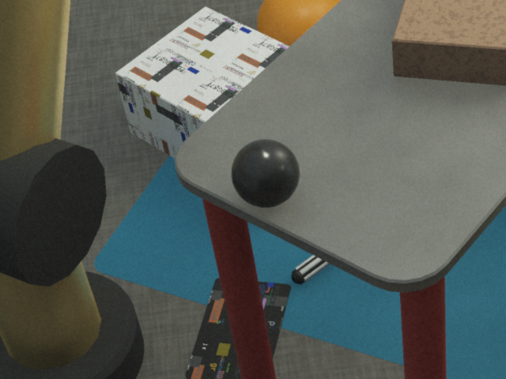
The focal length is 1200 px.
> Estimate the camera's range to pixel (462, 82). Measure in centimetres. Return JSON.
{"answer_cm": 58.8}
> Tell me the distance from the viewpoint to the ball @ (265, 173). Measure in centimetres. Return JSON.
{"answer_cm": 52.3}
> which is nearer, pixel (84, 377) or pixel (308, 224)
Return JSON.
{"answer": "pixel (308, 224)"}
